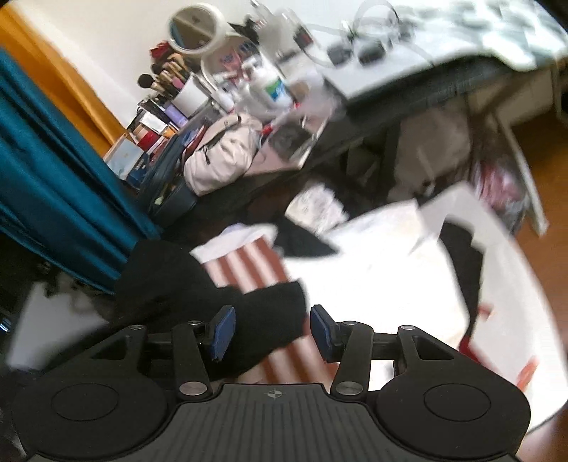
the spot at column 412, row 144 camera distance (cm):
70.8
